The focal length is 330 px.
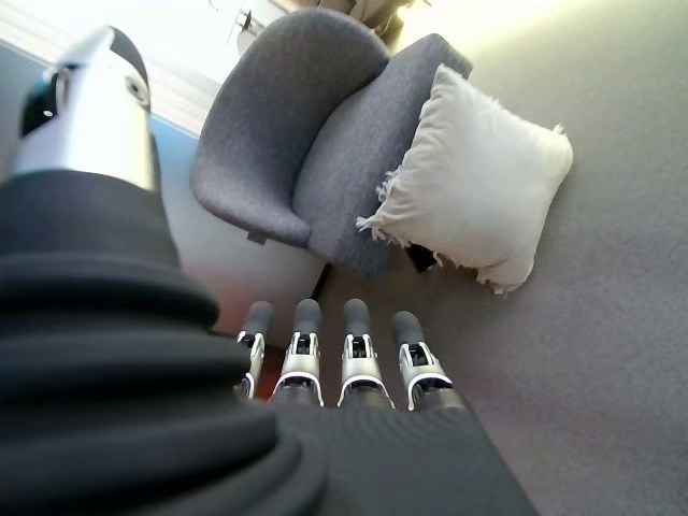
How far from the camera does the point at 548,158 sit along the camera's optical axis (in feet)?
2.328

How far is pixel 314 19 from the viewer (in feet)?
3.077

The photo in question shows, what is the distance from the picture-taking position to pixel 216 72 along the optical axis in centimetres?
195.3

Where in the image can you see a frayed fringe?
[367,224]

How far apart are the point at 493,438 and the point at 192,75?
2.079 metres

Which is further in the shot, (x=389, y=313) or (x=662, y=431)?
(x=389, y=313)

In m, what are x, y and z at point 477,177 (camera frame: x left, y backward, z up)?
(-0.324, -0.687, 0.124)

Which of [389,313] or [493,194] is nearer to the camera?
[493,194]

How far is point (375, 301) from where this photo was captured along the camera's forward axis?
1.140 metres

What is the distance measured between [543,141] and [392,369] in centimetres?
68.0

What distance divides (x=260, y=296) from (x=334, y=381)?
49.6cm

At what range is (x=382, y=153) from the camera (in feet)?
2.569

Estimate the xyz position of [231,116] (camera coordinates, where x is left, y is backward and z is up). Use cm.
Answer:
(31.2, -121.6, 43.9)

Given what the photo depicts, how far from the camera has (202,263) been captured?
1.359 meters

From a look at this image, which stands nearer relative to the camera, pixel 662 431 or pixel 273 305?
pixel 662 431

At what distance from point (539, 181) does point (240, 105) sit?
961 millimetres

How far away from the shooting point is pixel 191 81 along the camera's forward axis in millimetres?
1912

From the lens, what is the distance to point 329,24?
3.008 feet
